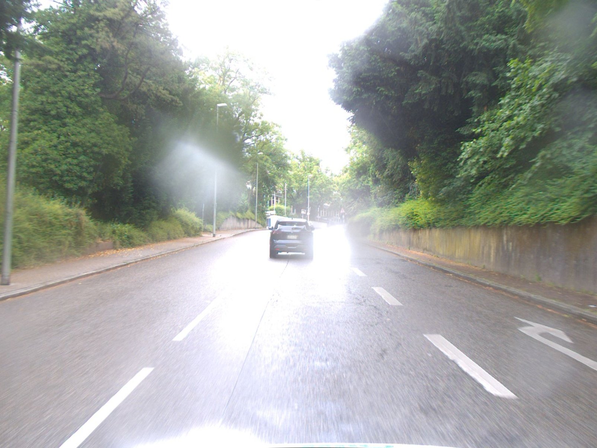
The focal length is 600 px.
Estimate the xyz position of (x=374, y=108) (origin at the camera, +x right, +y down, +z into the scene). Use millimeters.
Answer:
(3275, -4759, 25910)

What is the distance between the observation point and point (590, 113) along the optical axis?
14422 millimetres

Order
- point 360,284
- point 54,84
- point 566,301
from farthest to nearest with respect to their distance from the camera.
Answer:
point 54,84
point 360,284
point 566,301

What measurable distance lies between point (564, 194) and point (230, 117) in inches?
1982

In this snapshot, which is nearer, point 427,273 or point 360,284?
point 360,284

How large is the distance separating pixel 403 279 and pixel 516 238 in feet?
12.7

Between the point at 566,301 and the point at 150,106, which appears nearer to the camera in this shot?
the point at 566,301

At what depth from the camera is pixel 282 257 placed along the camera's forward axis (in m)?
24.3

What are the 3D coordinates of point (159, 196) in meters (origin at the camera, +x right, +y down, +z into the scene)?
(-7.72, -1.44, 33.70)

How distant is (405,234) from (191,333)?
93.2ft

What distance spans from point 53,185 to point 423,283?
15619 millimetres

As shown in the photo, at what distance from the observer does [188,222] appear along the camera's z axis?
44.5 metres

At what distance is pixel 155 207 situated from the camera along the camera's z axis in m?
34.2

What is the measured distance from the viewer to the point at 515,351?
7.26 meters

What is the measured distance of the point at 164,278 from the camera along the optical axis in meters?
16.0

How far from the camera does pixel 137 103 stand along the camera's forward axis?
102 feet

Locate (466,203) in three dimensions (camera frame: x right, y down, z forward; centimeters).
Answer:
(636, -73, 2258)

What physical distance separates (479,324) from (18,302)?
28.6 ft

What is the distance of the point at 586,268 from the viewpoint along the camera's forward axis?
13094 mm

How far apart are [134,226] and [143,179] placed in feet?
7.76

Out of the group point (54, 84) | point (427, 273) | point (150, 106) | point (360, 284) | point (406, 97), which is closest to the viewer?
point (360, 284)

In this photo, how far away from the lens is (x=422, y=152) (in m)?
23.7

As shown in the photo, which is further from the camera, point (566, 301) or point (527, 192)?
point (527, 192)
